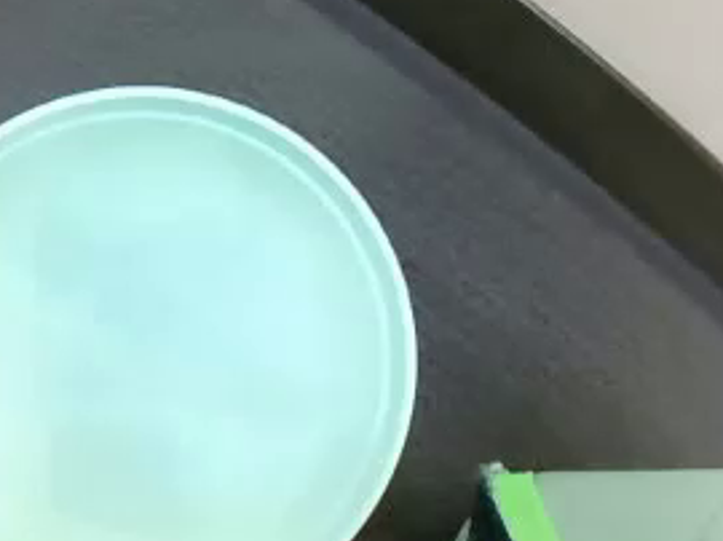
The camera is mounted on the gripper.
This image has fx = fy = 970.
**Question:** What distance separates the surface at (480, 437) from the camera?
[A] 265 millimeters
[B] 183 millimeters
[C] 383 millimeters
[D] 127 millimeters
**Answer:** [A]

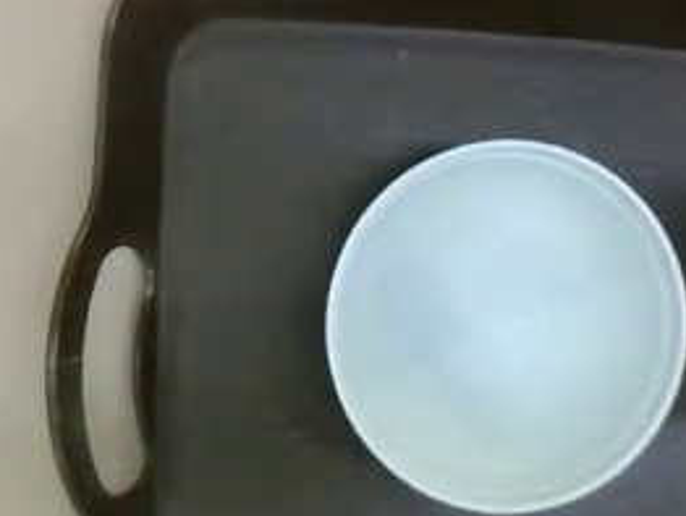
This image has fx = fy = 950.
**Question:** What distance separates the surface at (132, 320) from the camera?
[A] 223 millimeters
[B] 324 millimeters
**Answer:** [B]

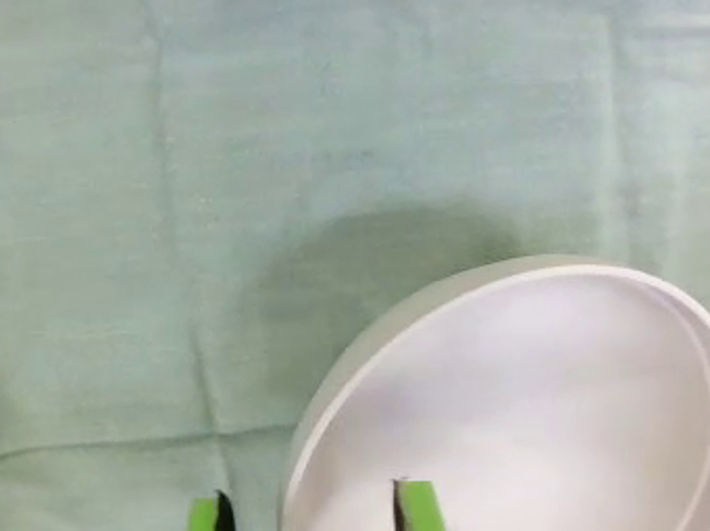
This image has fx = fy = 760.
**Question:** What distance separates the surface at (277, 417) from the camera?
[A] 197 millimeters
[B] 341 millimeters
**Answer:** [A]

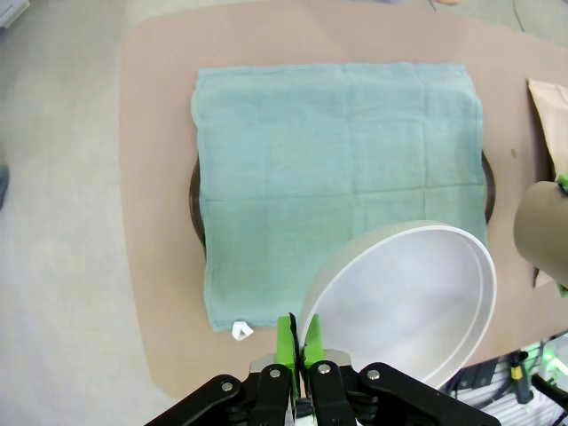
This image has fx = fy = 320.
**Question:** What distance separates the surface at (327, 189) from the camera?
[A] 205 millimeters
[B] 413 millimeters
**Answer:** [B]

